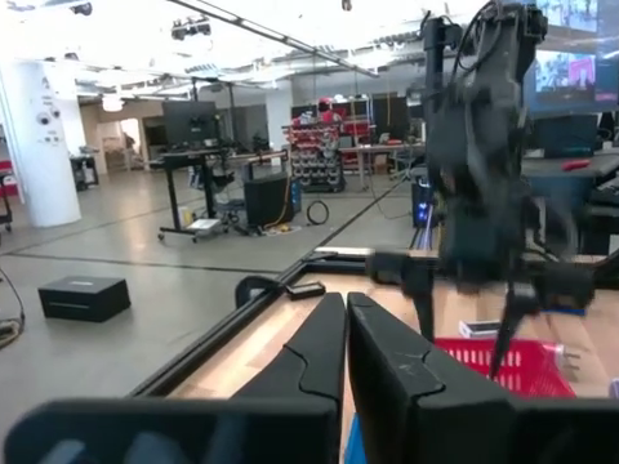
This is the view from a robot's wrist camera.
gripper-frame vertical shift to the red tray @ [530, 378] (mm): 211 down
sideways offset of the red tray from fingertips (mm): 205 to the right
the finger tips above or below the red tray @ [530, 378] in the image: above
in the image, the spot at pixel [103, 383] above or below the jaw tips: below
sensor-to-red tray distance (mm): 401
